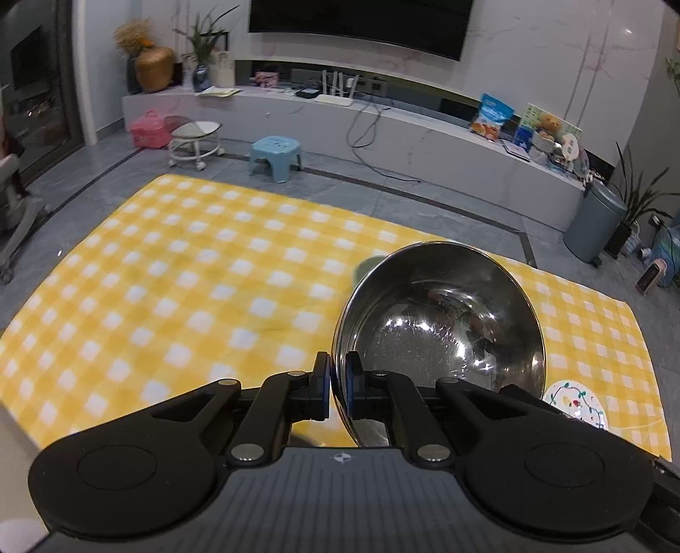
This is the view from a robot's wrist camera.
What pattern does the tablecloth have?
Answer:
Yellow and white checks
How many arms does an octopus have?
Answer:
Eight arms
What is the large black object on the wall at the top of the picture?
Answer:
It is a flat-screen TV.
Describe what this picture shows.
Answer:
A black gripper holds a shiny metal bowl over a table with a checked cloth, in a room with a long low ledge and a wall-mounted screen.
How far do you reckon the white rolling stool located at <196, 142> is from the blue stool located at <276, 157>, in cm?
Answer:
Approx. 43.7 centimetres.
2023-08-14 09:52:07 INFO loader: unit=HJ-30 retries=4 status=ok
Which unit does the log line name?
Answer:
HJ-30
